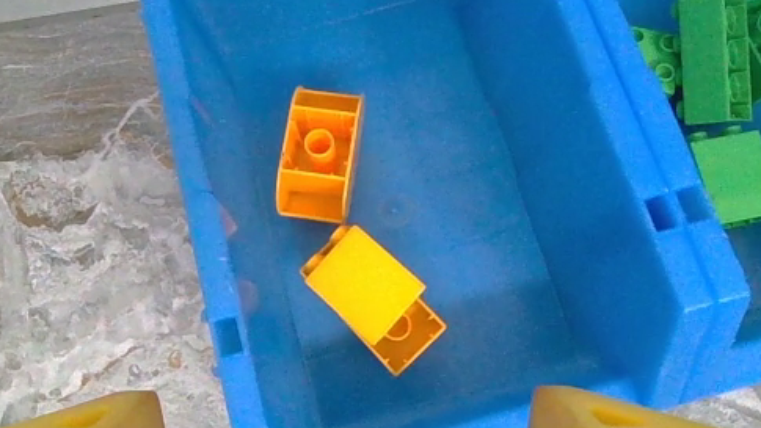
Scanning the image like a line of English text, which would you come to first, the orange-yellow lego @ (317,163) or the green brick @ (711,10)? the orange-yellow lego
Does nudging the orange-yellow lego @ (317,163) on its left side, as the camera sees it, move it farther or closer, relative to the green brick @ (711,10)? closer
